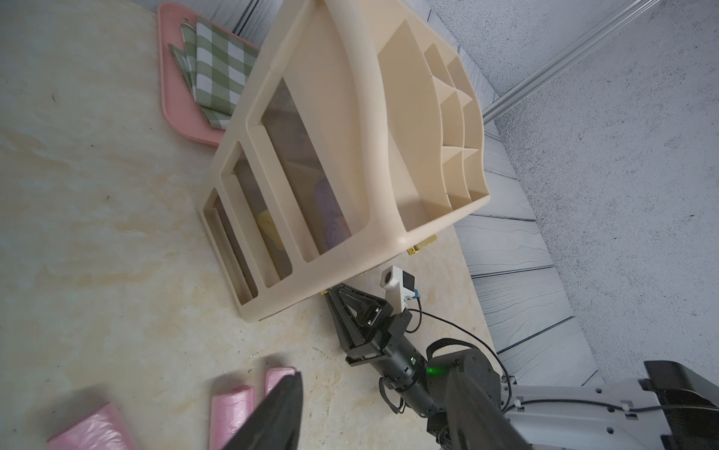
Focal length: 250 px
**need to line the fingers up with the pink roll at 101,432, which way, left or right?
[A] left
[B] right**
A

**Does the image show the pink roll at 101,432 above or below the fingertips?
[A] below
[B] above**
A

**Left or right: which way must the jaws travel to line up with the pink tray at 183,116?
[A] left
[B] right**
A

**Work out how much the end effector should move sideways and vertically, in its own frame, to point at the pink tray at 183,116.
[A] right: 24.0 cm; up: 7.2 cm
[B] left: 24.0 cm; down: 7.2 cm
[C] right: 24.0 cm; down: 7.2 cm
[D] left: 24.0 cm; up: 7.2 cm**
D

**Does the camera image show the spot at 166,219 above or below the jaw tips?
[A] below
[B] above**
B

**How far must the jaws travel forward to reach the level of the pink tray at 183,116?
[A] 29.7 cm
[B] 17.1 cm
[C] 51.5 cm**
A

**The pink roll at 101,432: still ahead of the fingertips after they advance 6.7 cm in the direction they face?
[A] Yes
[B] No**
B

